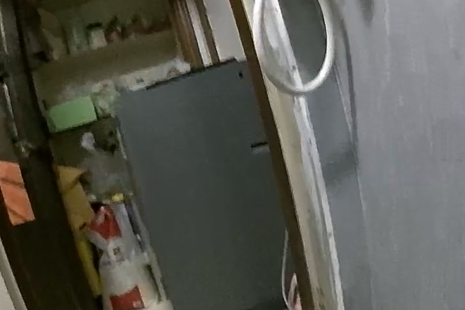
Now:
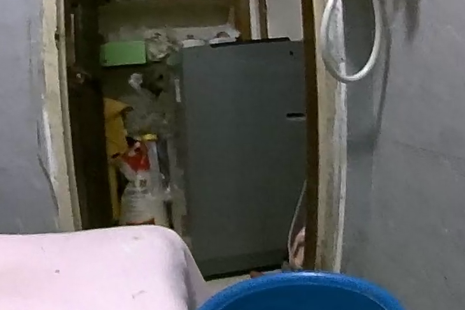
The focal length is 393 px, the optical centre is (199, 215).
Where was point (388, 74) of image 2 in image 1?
[352, 69]
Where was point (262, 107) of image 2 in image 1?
[220, 143]
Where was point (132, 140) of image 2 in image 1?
[99, 205]
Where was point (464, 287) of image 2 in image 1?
out of view
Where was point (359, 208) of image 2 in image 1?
[353, 239]
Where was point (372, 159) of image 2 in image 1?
[357, 177]
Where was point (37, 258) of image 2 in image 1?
out of view
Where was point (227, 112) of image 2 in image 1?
[180, 159]
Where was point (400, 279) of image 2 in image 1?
out of view
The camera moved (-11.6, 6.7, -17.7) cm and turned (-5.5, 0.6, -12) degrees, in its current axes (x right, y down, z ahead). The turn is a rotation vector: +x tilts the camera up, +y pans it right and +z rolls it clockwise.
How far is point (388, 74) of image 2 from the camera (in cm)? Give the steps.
In image 1: (352, 69)
Lens distortion: too large to triangulate
Depth ≈ 87.8 cm
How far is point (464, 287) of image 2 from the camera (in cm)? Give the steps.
In image 1: out of view, so can't triangulate
Depth ≈ 66.9 cm
